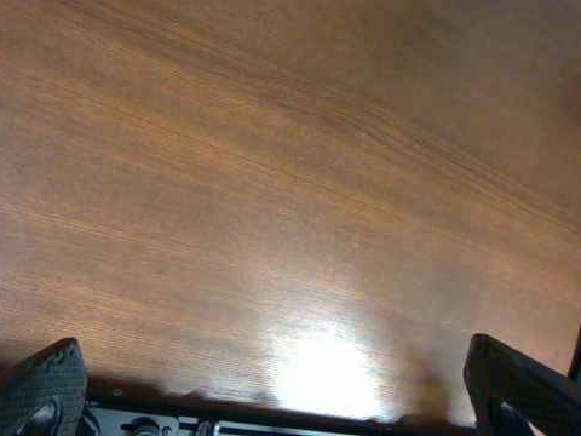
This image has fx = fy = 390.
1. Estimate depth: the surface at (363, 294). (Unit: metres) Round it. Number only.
0.46
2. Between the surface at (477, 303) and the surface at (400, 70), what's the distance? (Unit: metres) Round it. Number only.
0.31
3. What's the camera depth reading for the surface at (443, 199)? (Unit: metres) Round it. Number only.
0.48
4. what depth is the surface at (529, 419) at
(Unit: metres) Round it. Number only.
0.07
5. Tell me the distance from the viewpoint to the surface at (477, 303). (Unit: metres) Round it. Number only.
0.52
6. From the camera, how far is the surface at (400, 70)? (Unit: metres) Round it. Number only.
0.44
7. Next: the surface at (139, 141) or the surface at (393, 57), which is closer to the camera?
surface at (139, 141)
